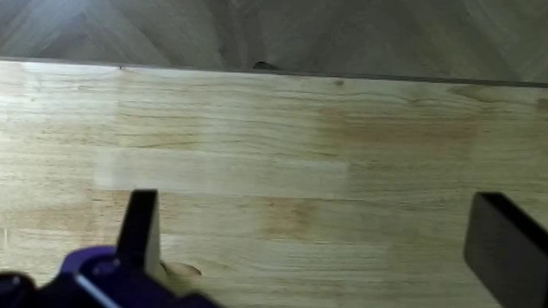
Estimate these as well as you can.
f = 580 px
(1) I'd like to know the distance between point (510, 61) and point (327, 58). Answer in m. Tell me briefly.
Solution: They're about 0.47 metres apart.
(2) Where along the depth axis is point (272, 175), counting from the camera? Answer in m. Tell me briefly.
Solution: Estimated at 0.65 metres.
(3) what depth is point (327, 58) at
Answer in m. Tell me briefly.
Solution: Approximately 1.50 metres.
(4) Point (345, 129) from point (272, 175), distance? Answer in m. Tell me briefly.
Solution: Close to 0.09 metres.
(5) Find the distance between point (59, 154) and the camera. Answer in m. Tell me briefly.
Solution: About 0.61 metres from the camera.
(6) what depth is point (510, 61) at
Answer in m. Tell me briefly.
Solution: Roughly 1.57 metres from the viewpoint.
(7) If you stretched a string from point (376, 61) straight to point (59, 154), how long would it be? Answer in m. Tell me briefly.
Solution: Estimated: 1.07 metres.
